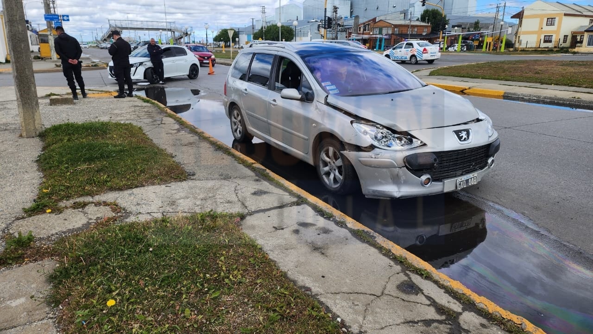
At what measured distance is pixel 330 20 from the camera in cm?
3897

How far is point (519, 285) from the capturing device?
3201 millimetres

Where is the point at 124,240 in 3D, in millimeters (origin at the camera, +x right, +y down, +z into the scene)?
(-1423, 609, 3447)

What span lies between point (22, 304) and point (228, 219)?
5.71 feet

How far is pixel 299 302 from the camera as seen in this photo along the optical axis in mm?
2760

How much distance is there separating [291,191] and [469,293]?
7.70ft

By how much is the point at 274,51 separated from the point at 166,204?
2902 millimetres

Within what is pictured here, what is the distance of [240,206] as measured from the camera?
4395 mm

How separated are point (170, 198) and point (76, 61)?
8.96 meters

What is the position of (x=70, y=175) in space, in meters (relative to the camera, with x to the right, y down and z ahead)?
(-2.79, 0.10, 5.13)

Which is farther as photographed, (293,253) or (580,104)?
(580,104)

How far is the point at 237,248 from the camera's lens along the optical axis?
11.2 feet

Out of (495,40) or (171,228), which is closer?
(171,228)

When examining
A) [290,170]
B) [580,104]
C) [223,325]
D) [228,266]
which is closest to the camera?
[223,325]

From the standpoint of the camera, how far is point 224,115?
10234mm

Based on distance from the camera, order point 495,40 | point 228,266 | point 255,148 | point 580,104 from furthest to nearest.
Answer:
point 495,40 → point 580,104 → point 255,148 → point 228,266

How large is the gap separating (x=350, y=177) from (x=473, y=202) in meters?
1.48

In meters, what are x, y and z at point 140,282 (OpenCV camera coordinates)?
(-1.09, 0.80, 2.89)

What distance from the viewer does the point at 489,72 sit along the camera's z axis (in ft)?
63.4

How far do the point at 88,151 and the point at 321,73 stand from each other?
3.44 m

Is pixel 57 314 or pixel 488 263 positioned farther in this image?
pixel 488 263

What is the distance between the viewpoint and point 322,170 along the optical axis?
5.01m

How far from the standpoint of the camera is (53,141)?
21.9 feet
